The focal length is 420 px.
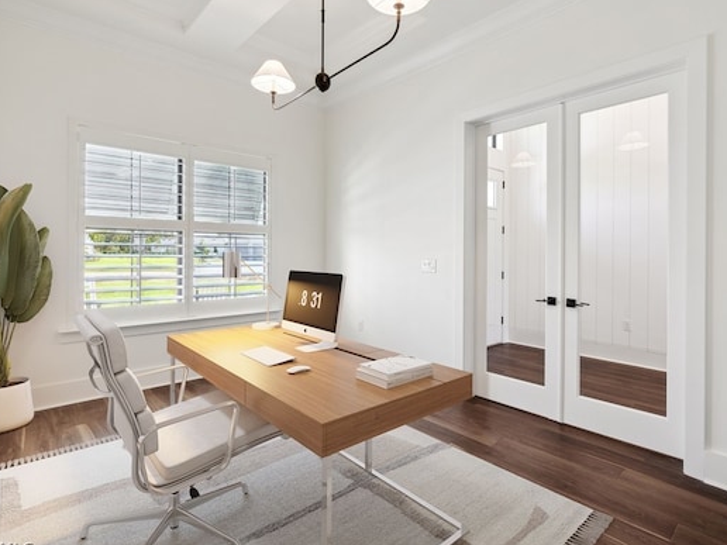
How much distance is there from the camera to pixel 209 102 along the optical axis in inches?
163

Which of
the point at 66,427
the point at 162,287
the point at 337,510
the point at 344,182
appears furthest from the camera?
the point at 344,182

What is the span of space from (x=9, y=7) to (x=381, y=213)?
3.29m

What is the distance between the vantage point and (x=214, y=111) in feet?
13.7

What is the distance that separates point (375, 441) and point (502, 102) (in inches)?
105

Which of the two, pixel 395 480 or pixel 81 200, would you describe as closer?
pixel 395 480

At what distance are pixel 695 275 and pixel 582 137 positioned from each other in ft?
3.91

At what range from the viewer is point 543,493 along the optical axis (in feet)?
7.11

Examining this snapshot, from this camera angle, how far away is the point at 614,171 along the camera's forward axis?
108 inches

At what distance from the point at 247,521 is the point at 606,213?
2.82m

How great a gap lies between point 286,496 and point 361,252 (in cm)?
280

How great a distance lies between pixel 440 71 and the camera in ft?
12.0

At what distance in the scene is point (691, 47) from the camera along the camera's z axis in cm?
223

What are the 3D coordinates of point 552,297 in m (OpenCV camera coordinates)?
(1.42, 0.19, 3.05)

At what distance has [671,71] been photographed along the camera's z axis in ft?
7.84

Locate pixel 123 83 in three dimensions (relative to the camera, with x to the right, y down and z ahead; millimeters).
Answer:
(-2061, -1632, 3674)

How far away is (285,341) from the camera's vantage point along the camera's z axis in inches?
99.0

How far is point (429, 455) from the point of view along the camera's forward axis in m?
2.59

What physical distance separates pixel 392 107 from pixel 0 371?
3.82m

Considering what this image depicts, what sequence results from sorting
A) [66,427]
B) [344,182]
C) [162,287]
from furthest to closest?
[344,182]
[162,287]
[66,427]

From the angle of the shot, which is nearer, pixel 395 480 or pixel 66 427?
pixel 395 480

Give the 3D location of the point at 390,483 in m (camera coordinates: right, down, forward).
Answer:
(0.15, 1.12, 2.25)

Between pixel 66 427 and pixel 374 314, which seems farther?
pixel 374 314
